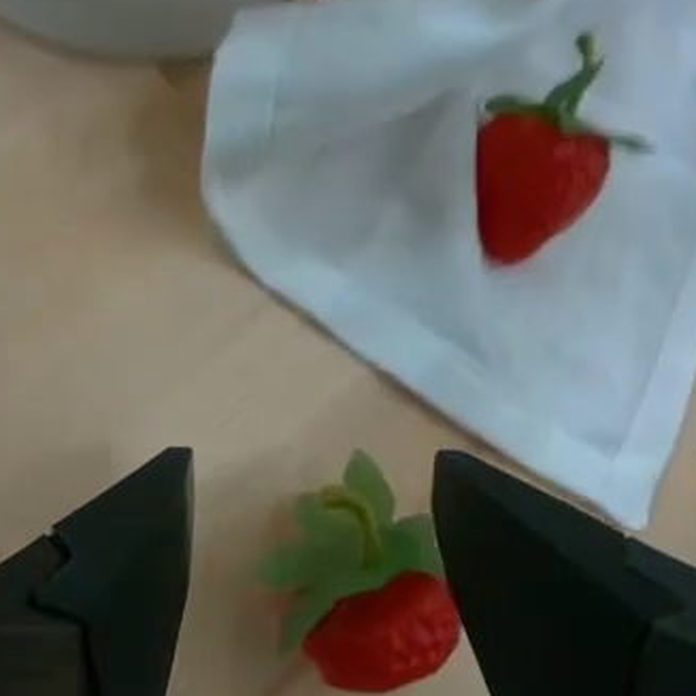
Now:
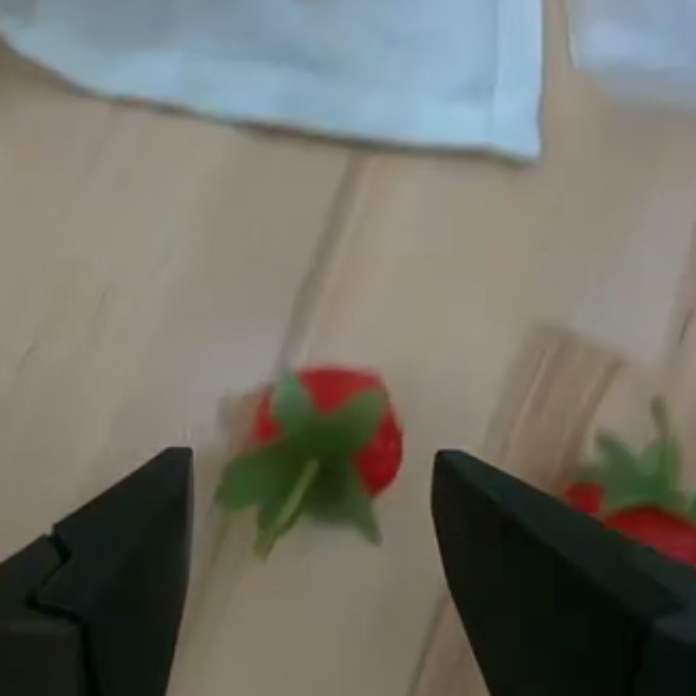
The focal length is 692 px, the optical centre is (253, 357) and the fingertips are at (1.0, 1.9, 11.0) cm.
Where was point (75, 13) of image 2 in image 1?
[278, 197]
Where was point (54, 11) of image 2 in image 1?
[261, 187]
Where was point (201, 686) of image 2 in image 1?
out of view
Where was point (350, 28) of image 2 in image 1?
[518, 322]
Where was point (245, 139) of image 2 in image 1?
[377, 387]
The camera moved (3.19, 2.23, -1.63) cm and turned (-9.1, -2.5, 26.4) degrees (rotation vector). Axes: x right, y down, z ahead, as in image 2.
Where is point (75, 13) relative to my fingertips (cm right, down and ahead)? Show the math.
Same point in image 1: (278, 197)
Lens distortion: small
Without the rotation = (278, 197) rotated by (9.1, 2.5, -26.4) degrees = (206, 79)
Shift in x = 206 − 75 = 131 px
Pixels from centre = 206 − 253 = -47 px
Depth = (focal length × move right − pixels from centre × move ahead) ÷ shift = (692 × 3.19 − (-47) × (-1.63)) ÷ 131 = (2207.48 − 76.61) ÷ 131 = 2130.87 ÷ 131 = 16.3 cm
Right of the camera = (x − centre x) × depth ÷ focal length = (75 − 253) × 16.3 ÷ 692 = -4.2 cm
Down from the camera = (y − centre y) × depth ÷ focal length = (13 − 357) × 16.3 ÷ 692 = -8.1 cm
Offset = (right, down, depth) − fingertips = (-4.2, -8.1, 16.3) − (1.0, 1.9, 11.0) = (-5.2, -10.0, 5.3) cm
Between the fingers? no
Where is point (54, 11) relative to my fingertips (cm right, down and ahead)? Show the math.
Same point in image 1: (261, 187)
Lens distortion: small
Without the rotation = (261, 187) rotated by (9.1, 2.5, -26.4) degrees = (185, 77)
Shift in x = 185 − 54 = 131 px
Pixels from centre = 185 − 253 = -68 px
Depth = (focal length × move right − pixels from centre × move ahead) ÷ shift = (692 × 3.19 − (-68) × (-1.63)) ÷ 131 = (2207.48 − 110.84) ÷ 131 = 2096.64 ÷ 131 = 16.0 cm
Right of the camera = (x − centre x) × depth ÷ focal length = (54 − 253) × 16.0 ÷ 692 = -4.6 cm
Down from the camera = (y − centre y) × depth ÷ focal length = (11 − 357) × 16.0 ÷ 692 = -8.0 cm
Offset = (right, down, depth) − fingertips = (-4.6, -8.0, 16.0) − (1.0, 1.9, 11.0) = (-5.6, -9.9, 5.0) cm
Between the fingers? no
